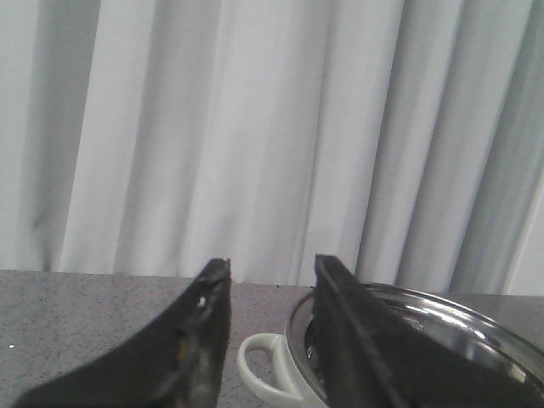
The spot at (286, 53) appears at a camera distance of 60.3 cm.
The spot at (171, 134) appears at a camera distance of 61.7 cm.
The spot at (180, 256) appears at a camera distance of 67.1 cm.
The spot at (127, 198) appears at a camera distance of 60.6 cm.
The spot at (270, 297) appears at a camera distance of 65.8 cm.
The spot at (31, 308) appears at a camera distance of 52.5 cm.
